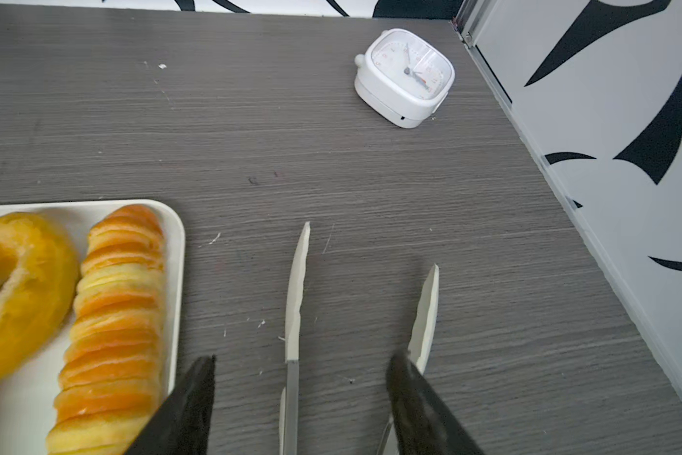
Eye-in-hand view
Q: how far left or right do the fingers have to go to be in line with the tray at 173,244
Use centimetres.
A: left by 9.6 cm
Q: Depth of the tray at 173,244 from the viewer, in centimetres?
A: 24.8 cm
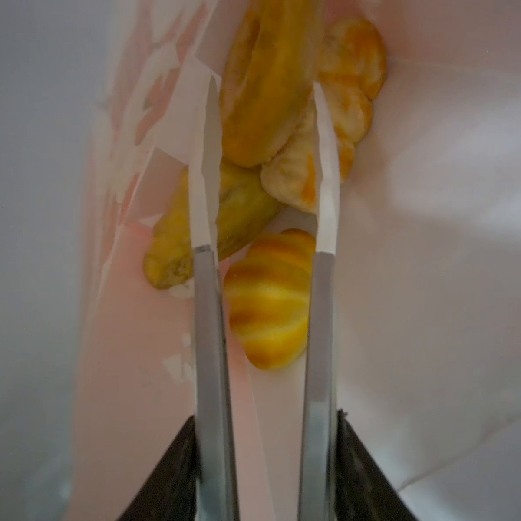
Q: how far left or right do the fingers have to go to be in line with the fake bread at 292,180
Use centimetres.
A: right by 1.6 cm
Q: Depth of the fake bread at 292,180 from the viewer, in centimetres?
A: 16.5 cm
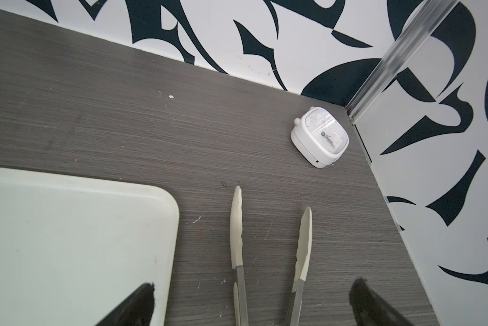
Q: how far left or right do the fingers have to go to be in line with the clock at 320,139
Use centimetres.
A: right by 11.2 cm
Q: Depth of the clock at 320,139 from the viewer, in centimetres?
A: 33.8 cm
